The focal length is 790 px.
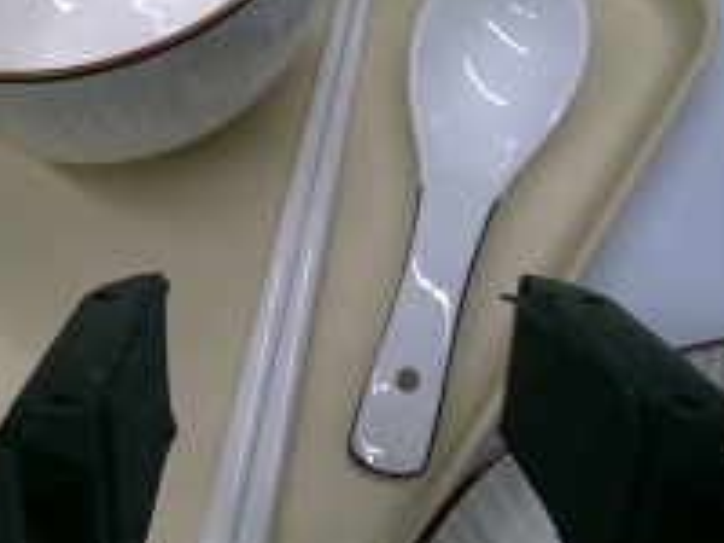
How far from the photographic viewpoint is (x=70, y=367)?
7.9 cm

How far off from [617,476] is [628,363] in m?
0.01

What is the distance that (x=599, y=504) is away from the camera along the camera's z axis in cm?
8.2

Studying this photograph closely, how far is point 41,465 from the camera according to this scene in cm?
7.1

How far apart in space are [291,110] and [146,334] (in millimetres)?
182

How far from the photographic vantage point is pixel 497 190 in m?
0.23

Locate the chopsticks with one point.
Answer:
(291, 291)

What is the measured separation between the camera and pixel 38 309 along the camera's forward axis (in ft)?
0.76

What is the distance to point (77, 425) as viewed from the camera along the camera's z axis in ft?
0.24

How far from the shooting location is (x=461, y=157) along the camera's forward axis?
23.9 cm

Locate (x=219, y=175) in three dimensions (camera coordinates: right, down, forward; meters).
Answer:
(-0.047, -0.031, 0.253)

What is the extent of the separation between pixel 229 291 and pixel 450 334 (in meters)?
0.07

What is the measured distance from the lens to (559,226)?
23.6 cm

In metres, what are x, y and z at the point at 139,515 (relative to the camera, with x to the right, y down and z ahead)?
(-0.024, 0.027, 0.083)
